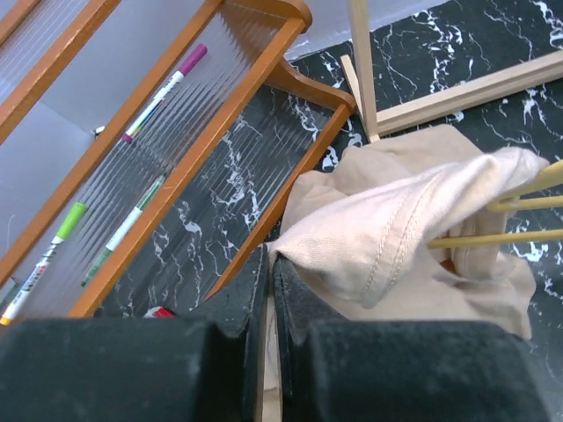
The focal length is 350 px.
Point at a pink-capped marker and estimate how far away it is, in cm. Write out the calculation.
Location: (200, 50)
Endpoints: (124, 141), (204, 45)
Apparent size = √((204 - 124)² + (141 - 45)²) = 125 px
True size ≈ 14.3 cm
Depth = focal length × true size / apparent size = 350 × 14.3 / 125 = 40.0 cm
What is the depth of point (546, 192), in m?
0.378
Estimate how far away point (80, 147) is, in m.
0.635
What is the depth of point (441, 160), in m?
0.414
